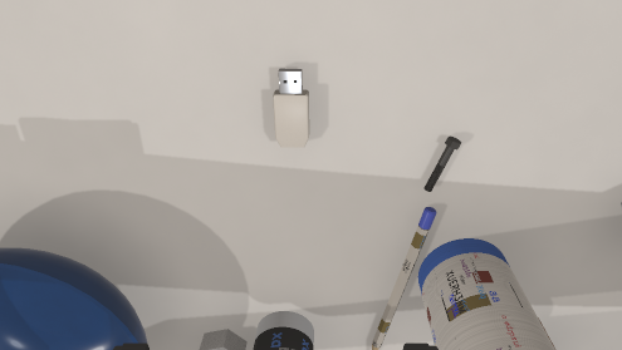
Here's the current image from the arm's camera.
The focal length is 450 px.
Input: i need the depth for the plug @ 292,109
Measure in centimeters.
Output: 24.0 centimeters.
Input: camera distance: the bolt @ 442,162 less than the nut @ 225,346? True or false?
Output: true
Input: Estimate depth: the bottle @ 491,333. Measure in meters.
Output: About 0.219 meters from the camera.
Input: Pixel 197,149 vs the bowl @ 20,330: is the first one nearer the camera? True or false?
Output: true
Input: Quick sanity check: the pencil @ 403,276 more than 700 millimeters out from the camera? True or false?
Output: false
